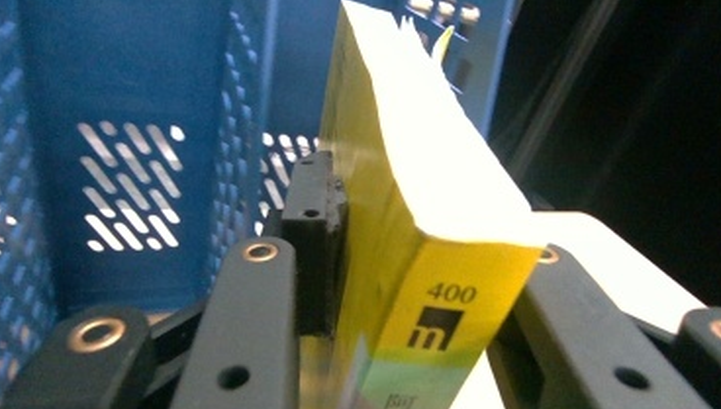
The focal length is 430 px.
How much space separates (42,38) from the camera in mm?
177

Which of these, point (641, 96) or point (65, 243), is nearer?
point (65, 243)

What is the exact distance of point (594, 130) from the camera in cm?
140.2

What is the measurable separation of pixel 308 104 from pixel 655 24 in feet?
4.514

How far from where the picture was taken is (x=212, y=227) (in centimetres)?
23.4

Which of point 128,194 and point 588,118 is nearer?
point 128,194

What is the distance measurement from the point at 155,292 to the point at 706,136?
138.0 cm

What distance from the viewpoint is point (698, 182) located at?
1.165 m

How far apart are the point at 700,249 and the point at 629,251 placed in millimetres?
843

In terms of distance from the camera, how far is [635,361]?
0.055m

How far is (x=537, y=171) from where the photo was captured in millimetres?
1549

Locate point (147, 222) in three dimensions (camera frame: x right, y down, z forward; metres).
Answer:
(-0.128, 0.011, 0.252)

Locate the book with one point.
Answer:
[404,157]

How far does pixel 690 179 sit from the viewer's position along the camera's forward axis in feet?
3.872

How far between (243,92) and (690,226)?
1.404 metres

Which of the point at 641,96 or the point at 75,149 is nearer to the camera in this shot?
the point at 75,149

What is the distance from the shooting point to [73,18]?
177 mm

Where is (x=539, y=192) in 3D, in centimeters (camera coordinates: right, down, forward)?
(66.7, -4.5, 160.0)
